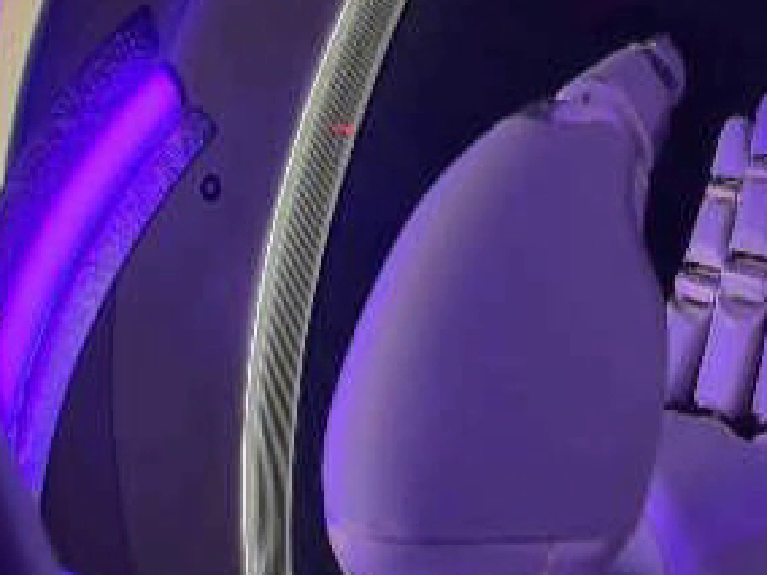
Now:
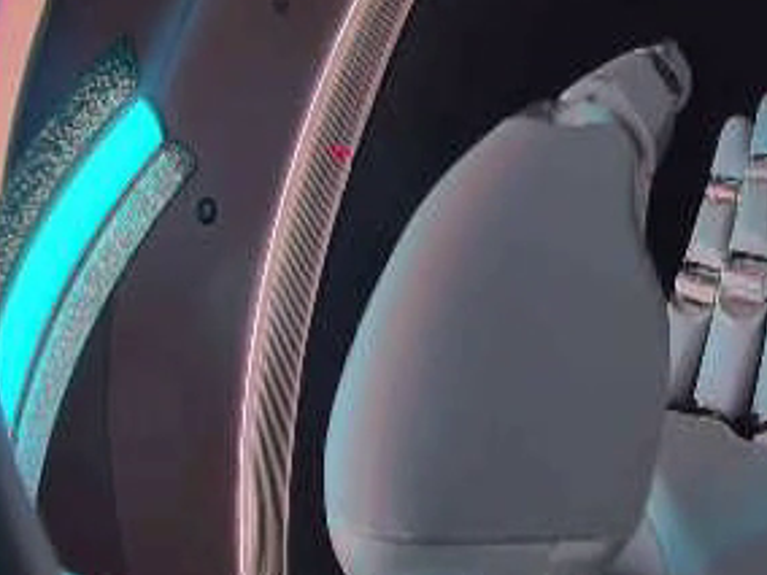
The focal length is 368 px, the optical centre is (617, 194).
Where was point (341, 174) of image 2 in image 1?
[344, 151]
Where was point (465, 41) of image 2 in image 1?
[468, 19]
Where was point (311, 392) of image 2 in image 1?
[313, 375]
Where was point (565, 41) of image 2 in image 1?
[569, 19]
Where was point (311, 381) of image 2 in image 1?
[313, 363]
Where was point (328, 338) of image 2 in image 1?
[329, 322]
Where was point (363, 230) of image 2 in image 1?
[366, 207]
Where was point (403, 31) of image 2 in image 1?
[405, 9]
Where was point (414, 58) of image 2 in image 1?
[416, 35]
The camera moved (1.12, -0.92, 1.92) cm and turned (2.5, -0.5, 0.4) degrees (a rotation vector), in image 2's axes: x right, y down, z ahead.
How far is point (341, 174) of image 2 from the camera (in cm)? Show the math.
Same point in image 1: (344, 151)
Lens distortion: too large to triangulate
Depth by eye ~ 102.0 cm
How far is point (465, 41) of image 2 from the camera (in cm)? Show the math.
Same point in image 1: (468, 19)
Lens distortion: too large to triangulate
Depth by eye ~ 95.5 cm
